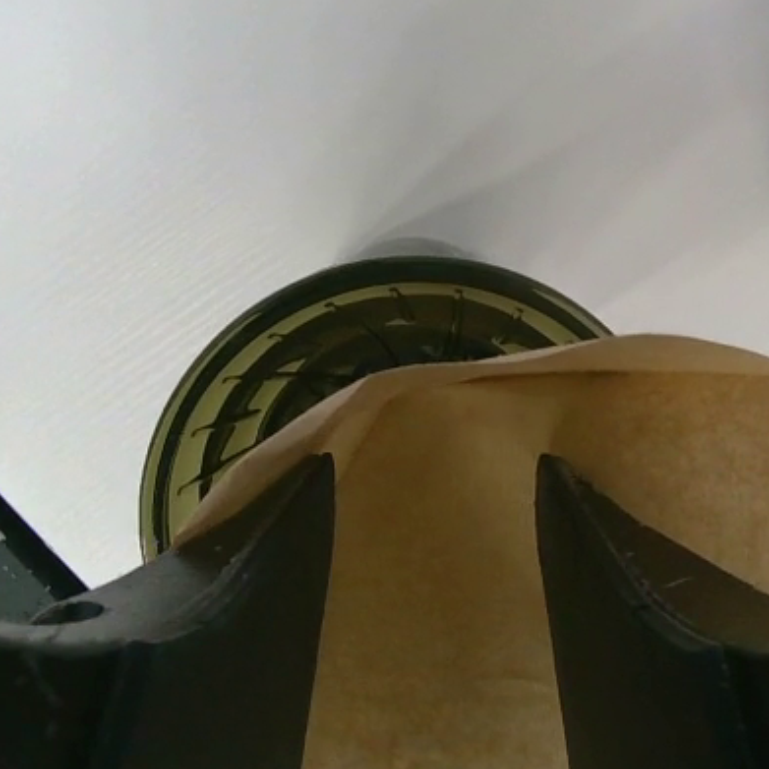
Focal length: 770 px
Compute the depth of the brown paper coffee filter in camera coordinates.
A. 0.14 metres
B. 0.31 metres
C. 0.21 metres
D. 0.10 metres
A.
